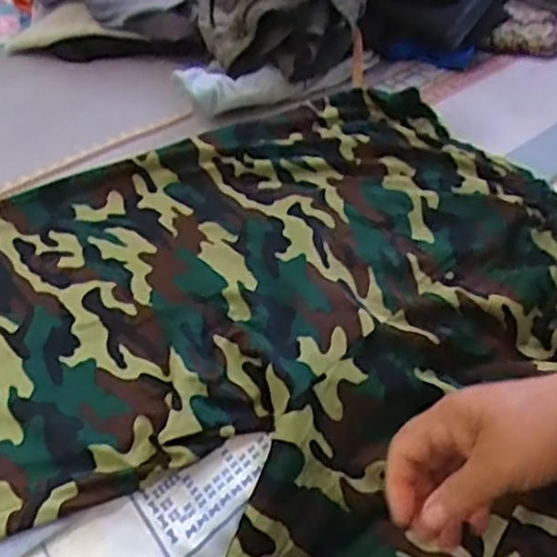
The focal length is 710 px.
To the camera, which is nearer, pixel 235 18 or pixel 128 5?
pixel 235 18

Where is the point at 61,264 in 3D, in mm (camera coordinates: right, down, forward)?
(-179, -12, 585)

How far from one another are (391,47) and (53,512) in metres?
0.666

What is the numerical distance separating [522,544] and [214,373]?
0.218m

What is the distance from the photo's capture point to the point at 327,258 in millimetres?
561

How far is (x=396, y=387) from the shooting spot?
1.688 ft

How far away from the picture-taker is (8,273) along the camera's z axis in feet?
1.890

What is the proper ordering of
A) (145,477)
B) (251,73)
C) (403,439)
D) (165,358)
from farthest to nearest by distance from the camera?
(251,73)
(165,358)
(145,477)
(403,439)

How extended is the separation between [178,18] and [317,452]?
606 mm

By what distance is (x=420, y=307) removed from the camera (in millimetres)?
556

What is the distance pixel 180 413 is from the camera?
44.9cm

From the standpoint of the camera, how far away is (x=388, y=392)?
511 mm

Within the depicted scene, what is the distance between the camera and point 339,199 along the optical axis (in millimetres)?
618

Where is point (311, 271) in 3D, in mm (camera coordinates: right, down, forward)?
(26, -5, 552)

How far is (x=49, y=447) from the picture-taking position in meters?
0.444

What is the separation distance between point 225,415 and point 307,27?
48.0 cm

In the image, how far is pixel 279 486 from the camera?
0.456 meters

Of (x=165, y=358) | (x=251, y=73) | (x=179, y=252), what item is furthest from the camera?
(x=251, y=73)

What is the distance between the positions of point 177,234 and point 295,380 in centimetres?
18.9

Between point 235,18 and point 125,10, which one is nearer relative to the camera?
point 235,18

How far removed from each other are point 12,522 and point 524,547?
302 mm

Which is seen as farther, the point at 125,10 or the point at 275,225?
the point at 125,10

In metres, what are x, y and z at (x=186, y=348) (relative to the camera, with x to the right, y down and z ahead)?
(-0.063, 0.048, 0.491)
